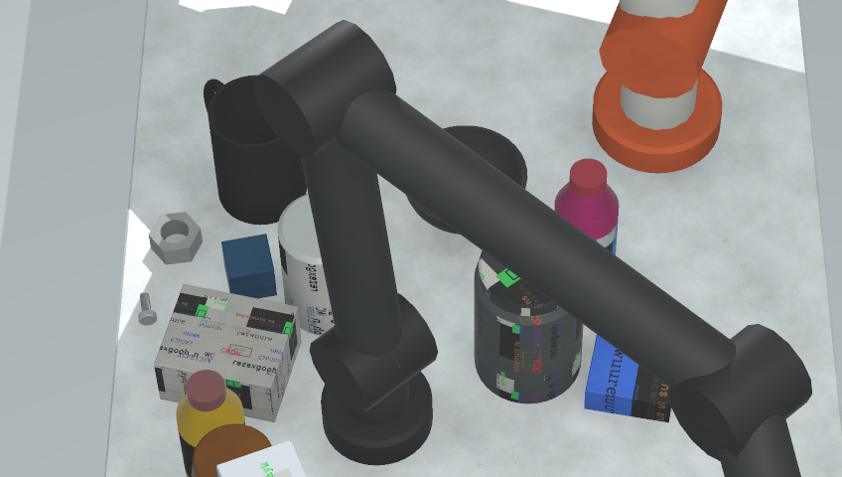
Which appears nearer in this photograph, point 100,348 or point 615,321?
point 615,321

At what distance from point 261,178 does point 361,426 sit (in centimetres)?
24.4

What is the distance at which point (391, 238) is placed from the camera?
7.448 ft

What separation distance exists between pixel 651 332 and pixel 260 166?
19.26 inches

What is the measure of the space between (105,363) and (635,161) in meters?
0.980

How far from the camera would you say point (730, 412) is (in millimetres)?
1830

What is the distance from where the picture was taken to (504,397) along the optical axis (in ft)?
7.098

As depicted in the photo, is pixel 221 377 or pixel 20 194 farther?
pixel 20 194

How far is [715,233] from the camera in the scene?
89.28 inches

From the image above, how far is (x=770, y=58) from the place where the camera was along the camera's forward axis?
7.807 ft

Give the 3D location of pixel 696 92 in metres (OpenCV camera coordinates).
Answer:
(0.240, -0.127, 2.313)

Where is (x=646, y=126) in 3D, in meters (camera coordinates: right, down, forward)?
(0.195, -0.096, 2.290)

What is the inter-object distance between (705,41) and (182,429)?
1.775 feet

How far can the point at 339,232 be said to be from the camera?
193.7cm

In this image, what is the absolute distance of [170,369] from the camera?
7.008 feet

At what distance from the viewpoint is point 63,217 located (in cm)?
320.1

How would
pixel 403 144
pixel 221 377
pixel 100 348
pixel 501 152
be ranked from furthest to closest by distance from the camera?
pixel 100 348, pixel 501 152, pixel 221 377, pixel 403 144
